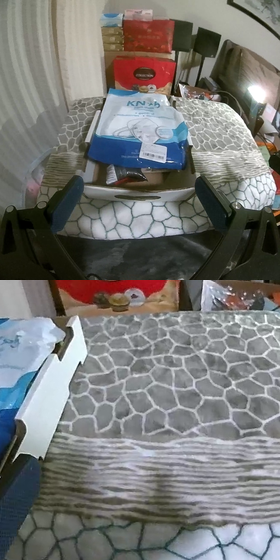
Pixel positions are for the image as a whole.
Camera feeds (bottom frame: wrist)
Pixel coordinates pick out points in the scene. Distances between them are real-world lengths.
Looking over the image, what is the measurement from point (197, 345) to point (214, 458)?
0.590 feet

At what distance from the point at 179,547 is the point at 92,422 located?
16.1 centimetres

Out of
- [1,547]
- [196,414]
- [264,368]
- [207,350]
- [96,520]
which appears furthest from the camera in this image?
[207,350]

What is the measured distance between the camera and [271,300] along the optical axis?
0.714 metres

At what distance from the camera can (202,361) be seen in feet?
1.188

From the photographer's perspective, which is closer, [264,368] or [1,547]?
[1,547]

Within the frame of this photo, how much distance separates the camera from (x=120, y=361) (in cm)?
37.9

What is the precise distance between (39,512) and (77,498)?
0.037 meters

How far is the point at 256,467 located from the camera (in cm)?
25.5

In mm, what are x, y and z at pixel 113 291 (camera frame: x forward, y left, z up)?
(726, 75, 335)

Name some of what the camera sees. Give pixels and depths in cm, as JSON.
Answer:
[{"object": "box", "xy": [54, 388], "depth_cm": 30.2}, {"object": "cloth", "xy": [196, 398], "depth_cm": 32.2}]

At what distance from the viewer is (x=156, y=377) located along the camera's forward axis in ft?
1.156

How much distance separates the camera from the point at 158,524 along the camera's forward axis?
0.233 meters

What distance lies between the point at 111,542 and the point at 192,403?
170 mm

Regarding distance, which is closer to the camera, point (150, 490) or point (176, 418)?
point (150, 490)

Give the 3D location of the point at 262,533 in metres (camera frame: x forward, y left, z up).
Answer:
(0.212, -0.095, -0.095)

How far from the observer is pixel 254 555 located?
201 millimetres

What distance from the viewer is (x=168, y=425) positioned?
0.304m
